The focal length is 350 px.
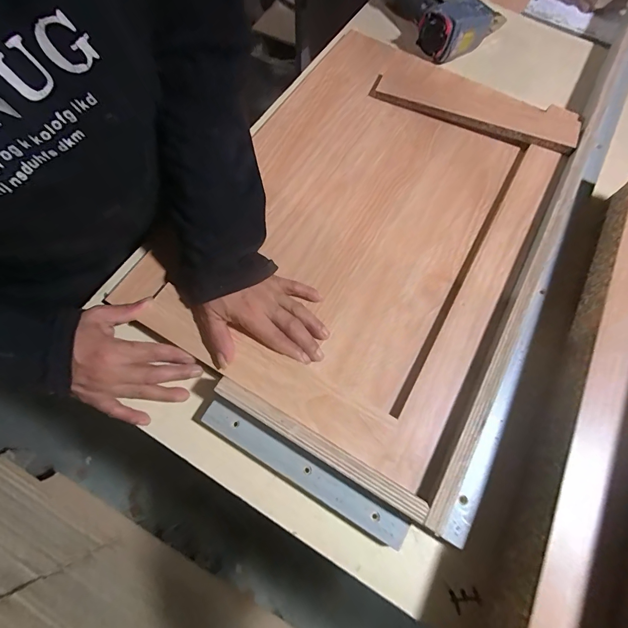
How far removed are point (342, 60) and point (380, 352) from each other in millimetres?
473

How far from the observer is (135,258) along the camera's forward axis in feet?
1.422

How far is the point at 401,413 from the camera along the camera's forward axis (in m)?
0.355

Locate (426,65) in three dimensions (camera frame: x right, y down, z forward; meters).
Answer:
(0.180, -0.397, 0.558)

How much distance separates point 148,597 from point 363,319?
79.3 centimetres

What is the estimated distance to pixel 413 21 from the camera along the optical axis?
0.574 metres

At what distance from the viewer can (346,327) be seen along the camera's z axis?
15.81 inches

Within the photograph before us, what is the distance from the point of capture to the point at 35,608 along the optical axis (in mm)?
561

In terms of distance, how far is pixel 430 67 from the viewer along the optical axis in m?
0.555

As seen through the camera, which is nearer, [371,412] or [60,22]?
[60,22]

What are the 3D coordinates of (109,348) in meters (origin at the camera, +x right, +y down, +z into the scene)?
(-0.200, 0.034, 0.341)

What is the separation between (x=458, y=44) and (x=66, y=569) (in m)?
1.181

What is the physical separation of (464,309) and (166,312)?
0.337m

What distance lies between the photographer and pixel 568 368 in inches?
14.85

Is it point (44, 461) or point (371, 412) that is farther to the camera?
point (44, 461)

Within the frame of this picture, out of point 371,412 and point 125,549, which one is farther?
point 125,549

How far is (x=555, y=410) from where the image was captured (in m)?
0.364

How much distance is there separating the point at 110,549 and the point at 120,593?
146mm

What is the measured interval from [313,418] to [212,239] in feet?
0.685

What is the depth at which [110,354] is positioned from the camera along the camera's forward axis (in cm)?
33.9

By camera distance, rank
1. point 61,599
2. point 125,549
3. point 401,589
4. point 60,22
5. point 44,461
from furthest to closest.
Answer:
point 44,461 > point 125,549 > point 61,599 > point 401,589 > point 60,22

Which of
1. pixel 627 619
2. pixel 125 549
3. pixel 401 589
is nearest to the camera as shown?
pixel 627 619

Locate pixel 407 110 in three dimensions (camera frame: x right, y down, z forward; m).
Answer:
(0.139, -0.302, 0.518)
